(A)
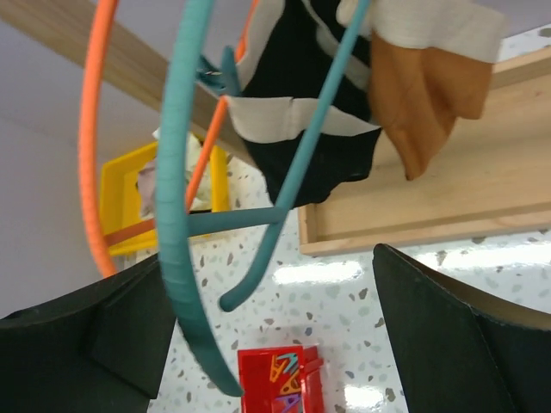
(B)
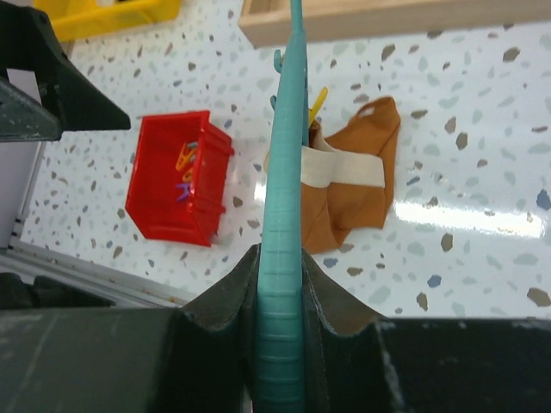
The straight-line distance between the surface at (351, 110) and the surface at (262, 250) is 15.5 inches.
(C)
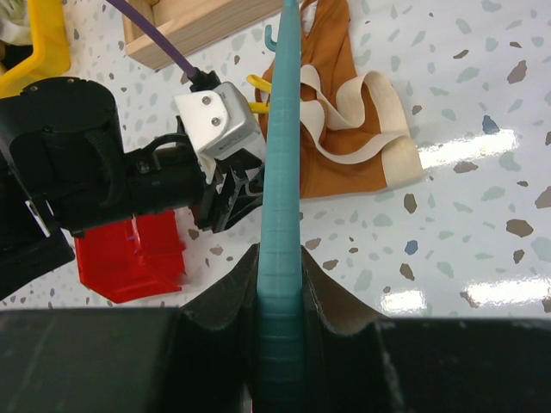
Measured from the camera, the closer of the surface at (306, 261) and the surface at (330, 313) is the surface at (330, 313).
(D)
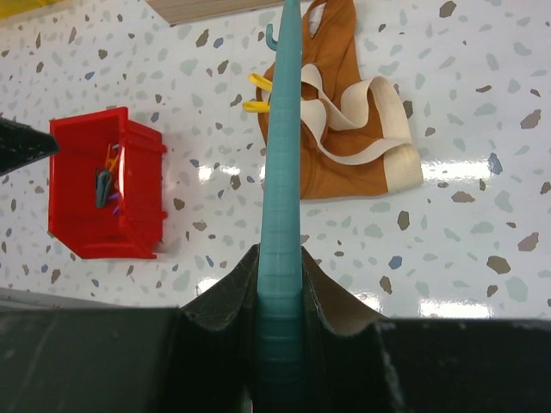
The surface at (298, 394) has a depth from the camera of 2.6 inches.
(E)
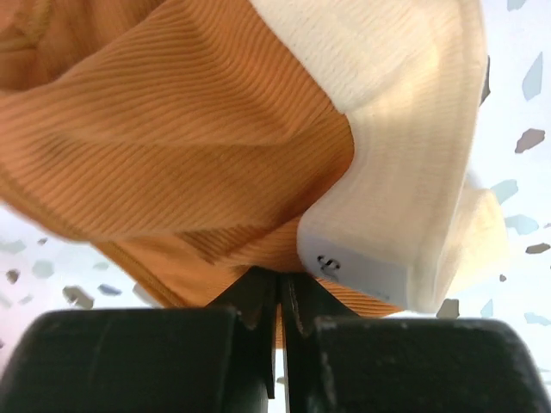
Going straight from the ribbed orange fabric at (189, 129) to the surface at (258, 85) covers 0.9 inches.
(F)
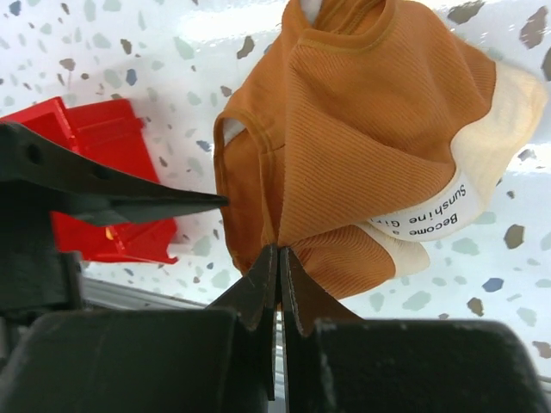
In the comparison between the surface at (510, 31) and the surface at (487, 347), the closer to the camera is the surface at (487, 347).
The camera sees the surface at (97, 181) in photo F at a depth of 5.6 inches.
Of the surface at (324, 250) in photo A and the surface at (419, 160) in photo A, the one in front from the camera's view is the surface at (419, 160) in photo A.
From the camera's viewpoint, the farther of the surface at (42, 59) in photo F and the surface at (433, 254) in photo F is the surface at (42, 59) in photo F.
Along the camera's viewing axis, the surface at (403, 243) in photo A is 20.1 inches out.
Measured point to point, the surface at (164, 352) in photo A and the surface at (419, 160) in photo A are 12.7 inches apart.
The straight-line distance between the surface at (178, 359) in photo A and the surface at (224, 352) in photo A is 4.8 inches.
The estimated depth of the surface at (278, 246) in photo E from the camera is 4.3 inches.
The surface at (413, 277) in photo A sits 4.3 inches from the camera.
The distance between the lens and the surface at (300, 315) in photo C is 3.1 inches.
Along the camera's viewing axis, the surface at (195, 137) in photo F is 12.5 inches out.
